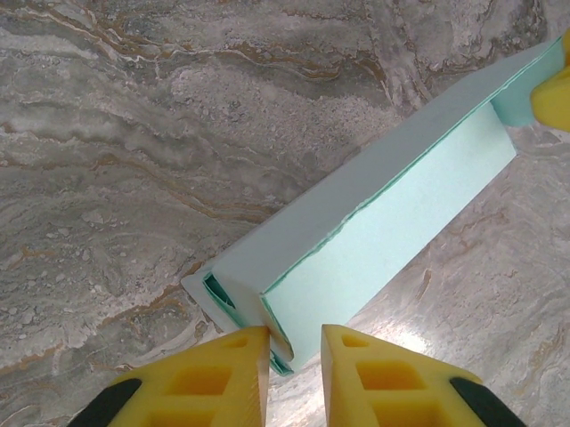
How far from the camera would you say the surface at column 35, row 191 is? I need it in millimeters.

~184 millimeters.

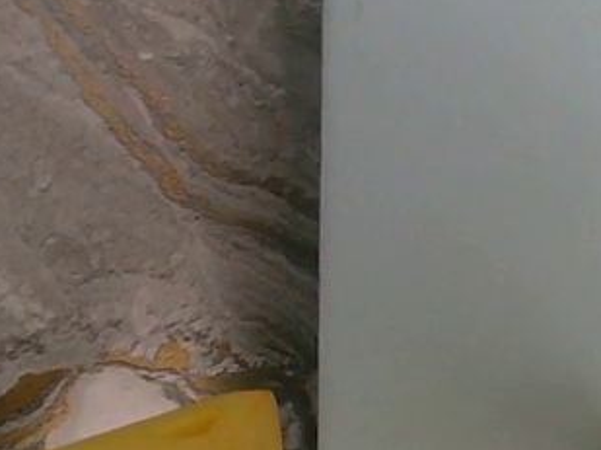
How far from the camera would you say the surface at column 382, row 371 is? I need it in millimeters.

~105 millimeters.

